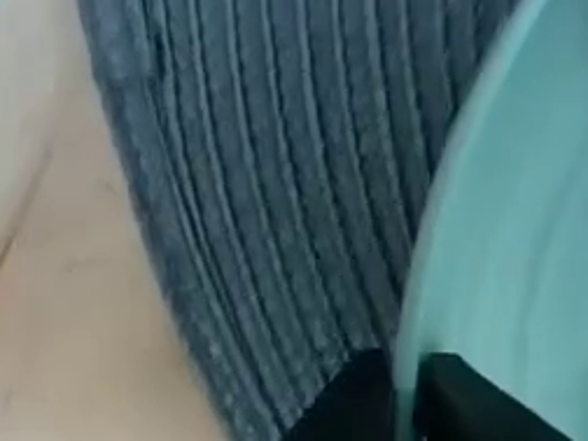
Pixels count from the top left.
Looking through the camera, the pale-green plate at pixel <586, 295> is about 12cm away.
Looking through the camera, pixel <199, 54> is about 12cm away.
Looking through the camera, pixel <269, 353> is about 13cm away.
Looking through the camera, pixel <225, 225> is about 13cm away.
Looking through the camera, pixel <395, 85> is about 12cm away.
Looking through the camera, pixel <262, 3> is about 12cm away.
